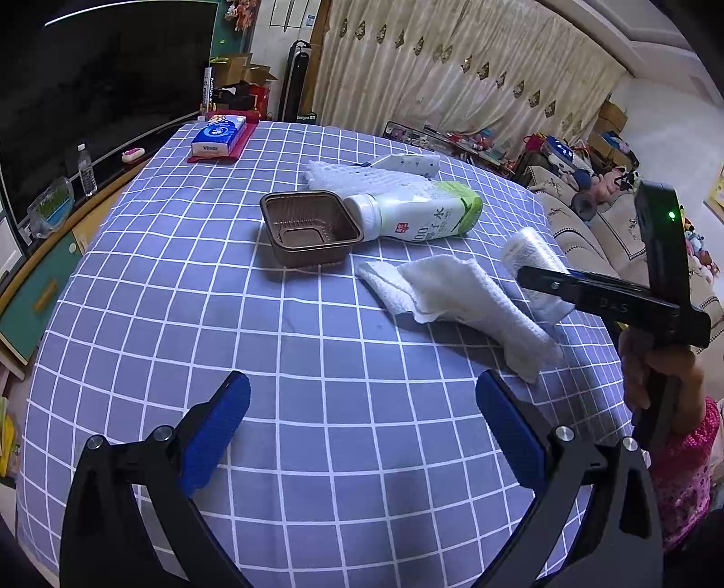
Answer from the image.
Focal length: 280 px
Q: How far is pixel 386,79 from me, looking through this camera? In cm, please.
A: 202.9cm
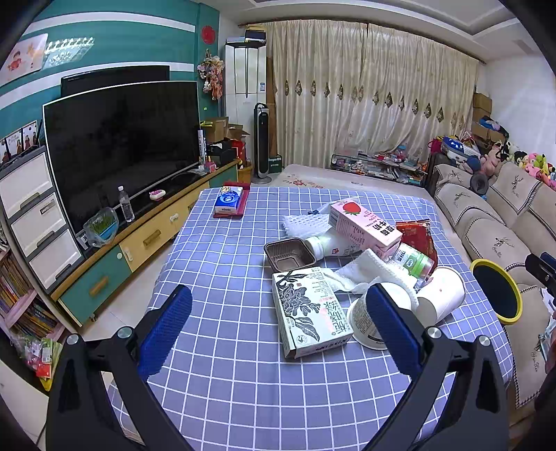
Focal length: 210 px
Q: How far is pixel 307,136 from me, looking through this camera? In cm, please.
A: 270.4cm
